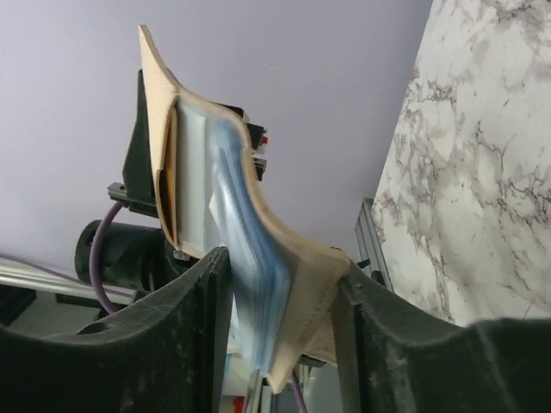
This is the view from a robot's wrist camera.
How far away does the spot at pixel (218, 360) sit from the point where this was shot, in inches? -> Roughly 4.9 inches.
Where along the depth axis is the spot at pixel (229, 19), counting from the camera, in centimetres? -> The spot at pixel (229, 19) sits about 56.3 centimetres away.
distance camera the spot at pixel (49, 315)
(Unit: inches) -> It's 118.3 inches away.
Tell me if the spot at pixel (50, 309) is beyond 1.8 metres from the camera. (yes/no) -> yes
